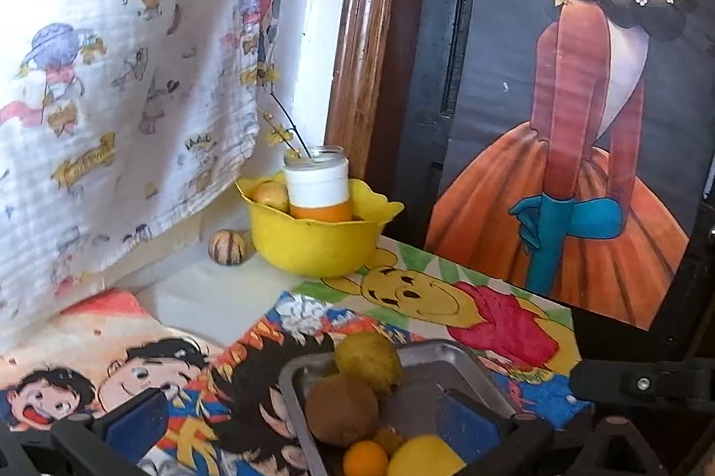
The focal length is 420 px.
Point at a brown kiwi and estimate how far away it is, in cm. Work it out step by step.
Position in the image: (340, 404)
Endpoints: (306, 419), (376, 402)
Span in the image = √((376 − 306)² + (419 − 402)²) = 72 px
Actual span ≈ 5.5 cm
Distance from the camera = focal length × actual span / span in the image = 420 × 5.5 / 72 = 32.1 cm
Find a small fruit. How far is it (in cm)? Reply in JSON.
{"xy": [365, 462], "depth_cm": 27.0}
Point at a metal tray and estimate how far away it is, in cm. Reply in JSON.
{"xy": [434, 366], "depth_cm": 40.4}
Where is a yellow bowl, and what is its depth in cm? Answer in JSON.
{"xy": [312, 249], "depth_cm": 50.0}
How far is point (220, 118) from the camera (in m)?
0.456
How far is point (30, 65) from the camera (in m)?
0.204
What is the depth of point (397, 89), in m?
0.743
